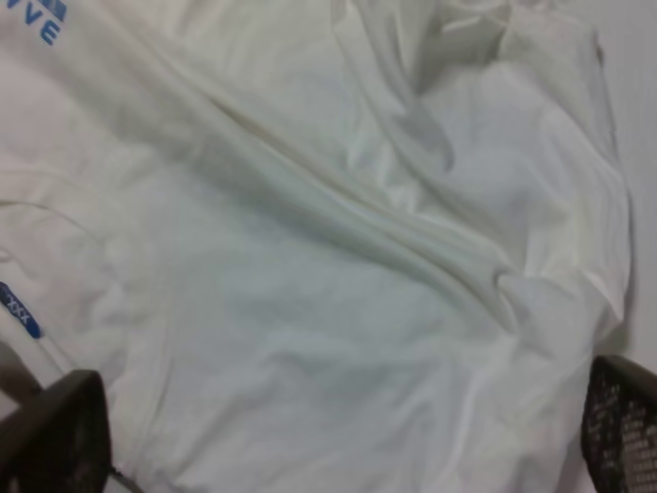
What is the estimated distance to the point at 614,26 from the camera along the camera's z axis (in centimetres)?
32.6

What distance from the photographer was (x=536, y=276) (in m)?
0.308

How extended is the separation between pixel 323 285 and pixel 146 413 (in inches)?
4.33

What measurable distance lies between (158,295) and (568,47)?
24.9 centimetres

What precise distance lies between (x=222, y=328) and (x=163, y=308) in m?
0.033

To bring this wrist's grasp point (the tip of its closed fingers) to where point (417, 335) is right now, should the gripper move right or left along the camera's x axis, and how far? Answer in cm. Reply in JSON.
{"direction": "right", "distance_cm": 4.1}

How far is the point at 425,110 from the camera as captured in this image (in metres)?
0.327

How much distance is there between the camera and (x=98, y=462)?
0.110 metres

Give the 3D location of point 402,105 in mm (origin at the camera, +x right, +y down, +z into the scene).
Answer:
(41, -77, 327)

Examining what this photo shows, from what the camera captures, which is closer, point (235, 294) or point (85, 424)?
point (85, 424)

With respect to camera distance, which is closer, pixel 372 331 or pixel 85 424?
pixel 85 424

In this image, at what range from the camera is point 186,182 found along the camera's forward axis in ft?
1.087

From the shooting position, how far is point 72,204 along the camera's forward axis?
1.100ft

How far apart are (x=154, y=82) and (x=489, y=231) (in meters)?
0.197

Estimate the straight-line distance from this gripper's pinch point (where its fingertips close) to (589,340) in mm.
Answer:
186

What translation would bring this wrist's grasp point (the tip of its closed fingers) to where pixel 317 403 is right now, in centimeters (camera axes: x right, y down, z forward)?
(-0.9, 4.5, 18.6)

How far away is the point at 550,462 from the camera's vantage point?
0.858 ft

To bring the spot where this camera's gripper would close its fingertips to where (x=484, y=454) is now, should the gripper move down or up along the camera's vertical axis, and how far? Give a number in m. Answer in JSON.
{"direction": "down", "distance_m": 0.059}

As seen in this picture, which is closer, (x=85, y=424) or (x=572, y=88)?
(x=85, y=424)

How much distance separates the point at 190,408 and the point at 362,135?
0.544 ft

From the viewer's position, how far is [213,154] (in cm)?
33.2

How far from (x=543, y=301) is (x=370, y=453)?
11.1 centimetres

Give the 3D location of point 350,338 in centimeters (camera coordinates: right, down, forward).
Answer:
(1.2, 4.4, 31.1)

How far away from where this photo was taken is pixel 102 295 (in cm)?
32.6

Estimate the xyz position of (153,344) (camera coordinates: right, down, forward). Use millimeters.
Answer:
(-89, 48, 319)
